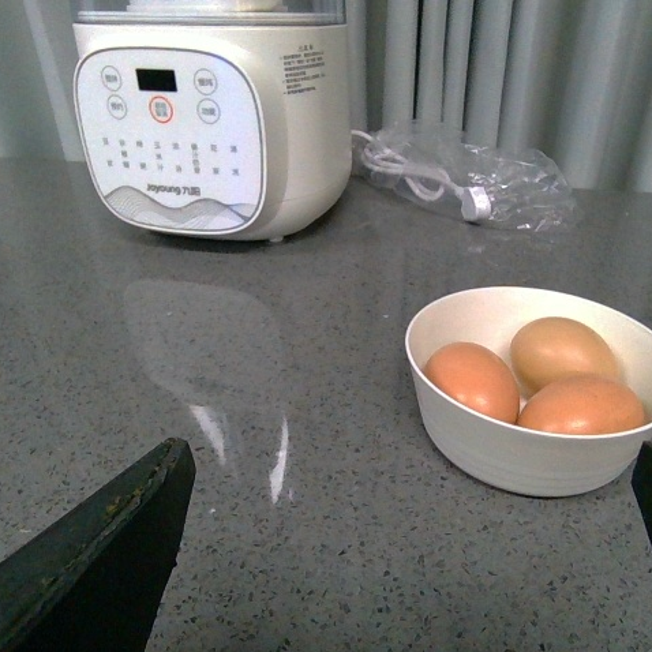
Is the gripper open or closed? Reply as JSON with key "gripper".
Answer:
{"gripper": "open"}
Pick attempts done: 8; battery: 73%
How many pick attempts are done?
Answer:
8 pick attempts
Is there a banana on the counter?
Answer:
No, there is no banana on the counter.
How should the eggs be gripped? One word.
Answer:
Gently
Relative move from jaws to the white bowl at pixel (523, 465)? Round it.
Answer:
Right: 5cm, down: 8cm, forward: 8cm.
